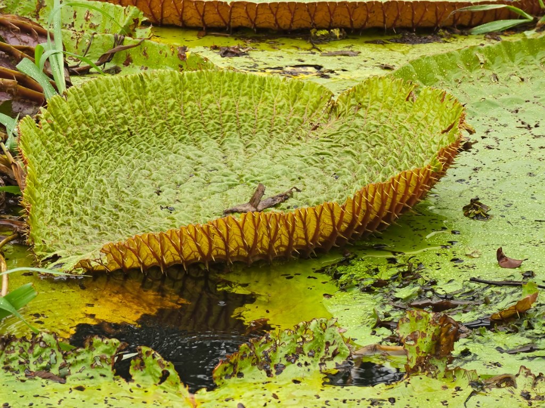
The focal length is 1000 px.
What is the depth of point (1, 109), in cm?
277.0
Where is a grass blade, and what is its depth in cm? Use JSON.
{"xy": [495, 6], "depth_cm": 377.5}
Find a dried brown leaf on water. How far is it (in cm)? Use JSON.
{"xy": [381, 350], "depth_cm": 211.9}
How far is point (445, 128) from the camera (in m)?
2.592
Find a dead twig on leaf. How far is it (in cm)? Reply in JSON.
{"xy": [259, 202], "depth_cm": 261.1}
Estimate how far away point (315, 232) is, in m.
2.384
